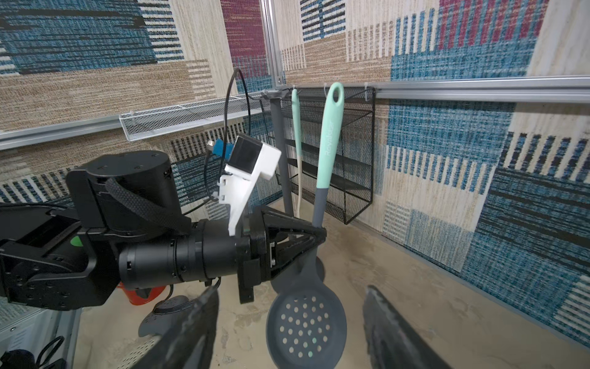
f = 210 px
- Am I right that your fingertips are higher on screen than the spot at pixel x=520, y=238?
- No.
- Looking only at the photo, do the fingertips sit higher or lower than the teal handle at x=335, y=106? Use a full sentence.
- In the photo, the fingertips appear lower than the teal handle at x=335, y=106.
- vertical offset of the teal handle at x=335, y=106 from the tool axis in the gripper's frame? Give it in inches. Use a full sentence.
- The TCP, moving up or down in the end effector's frame to center on the teal handle at x=335, y=106, needs to go 2.3 in up.
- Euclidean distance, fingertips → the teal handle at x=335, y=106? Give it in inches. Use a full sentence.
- The gap from the gripper tips to the teal handle at x=335, y=106 is around 6.8 in.
